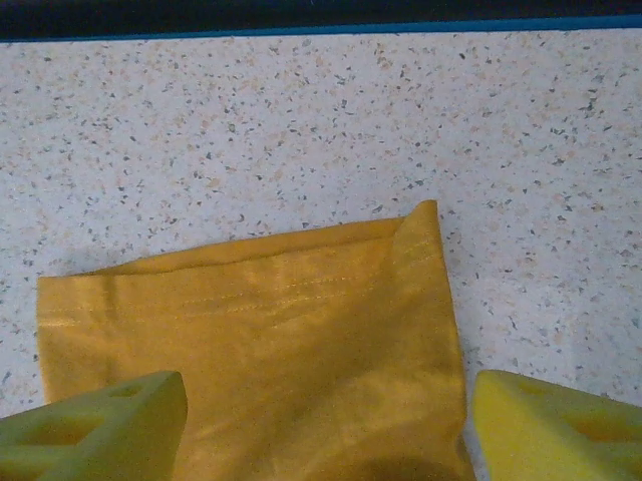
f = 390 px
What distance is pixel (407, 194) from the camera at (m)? roughly 0.168 meters
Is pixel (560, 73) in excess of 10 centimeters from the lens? yes
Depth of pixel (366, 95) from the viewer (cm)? roughly 17.9 centimeters
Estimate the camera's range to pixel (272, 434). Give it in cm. roughly 15.4 centimeters
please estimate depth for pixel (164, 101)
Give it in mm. roughly 196 millimeters
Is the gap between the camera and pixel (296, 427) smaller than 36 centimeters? yes
